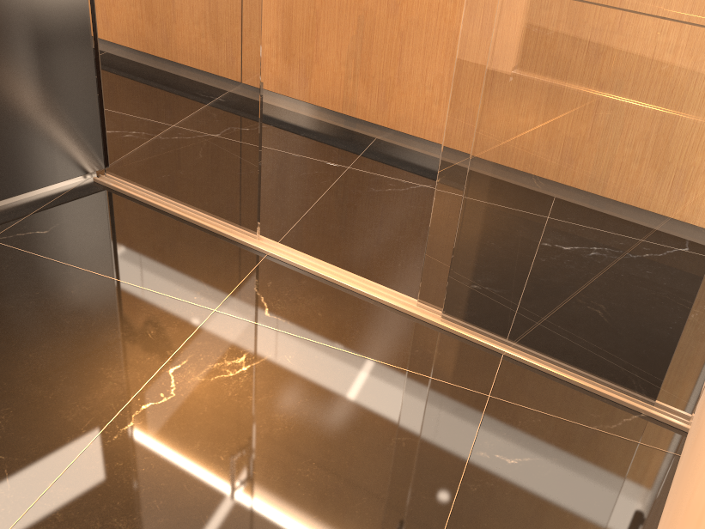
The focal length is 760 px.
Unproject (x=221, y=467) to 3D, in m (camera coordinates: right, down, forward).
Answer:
(-0.36, 0.56, 2.13)

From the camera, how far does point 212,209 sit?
3.17 meters

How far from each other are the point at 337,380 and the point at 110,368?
0.72 meters

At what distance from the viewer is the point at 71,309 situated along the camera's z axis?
8.71 ft

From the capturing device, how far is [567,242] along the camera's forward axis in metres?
2.35

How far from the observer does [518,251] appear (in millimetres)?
2450

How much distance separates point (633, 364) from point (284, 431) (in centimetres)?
111

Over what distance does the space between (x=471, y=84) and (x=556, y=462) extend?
1155mm

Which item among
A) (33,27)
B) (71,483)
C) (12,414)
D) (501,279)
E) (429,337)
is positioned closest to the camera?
(71,483)

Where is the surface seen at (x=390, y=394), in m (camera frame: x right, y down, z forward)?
(0.12, 0.41, 2.43)

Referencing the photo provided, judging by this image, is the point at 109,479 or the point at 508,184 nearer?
the point at 109,479

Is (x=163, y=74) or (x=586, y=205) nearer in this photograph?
(x=586, y=205)

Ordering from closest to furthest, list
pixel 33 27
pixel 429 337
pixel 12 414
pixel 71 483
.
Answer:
pixel 71 483, pixel 12 414, pixel 429 337, pixel 33 27

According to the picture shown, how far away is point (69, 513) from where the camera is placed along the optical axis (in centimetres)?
196

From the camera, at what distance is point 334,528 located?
1991 mm

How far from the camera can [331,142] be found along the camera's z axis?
4028mm

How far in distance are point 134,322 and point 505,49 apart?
1513mm

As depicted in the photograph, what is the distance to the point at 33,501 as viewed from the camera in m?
1.98

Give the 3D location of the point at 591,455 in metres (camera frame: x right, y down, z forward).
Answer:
(0.71, 0.57, 2.28)

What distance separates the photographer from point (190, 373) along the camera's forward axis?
2436mm

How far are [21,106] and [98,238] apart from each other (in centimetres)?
60

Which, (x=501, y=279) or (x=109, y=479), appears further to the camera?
(x=501, y=279)

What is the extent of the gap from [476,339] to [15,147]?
1.99m
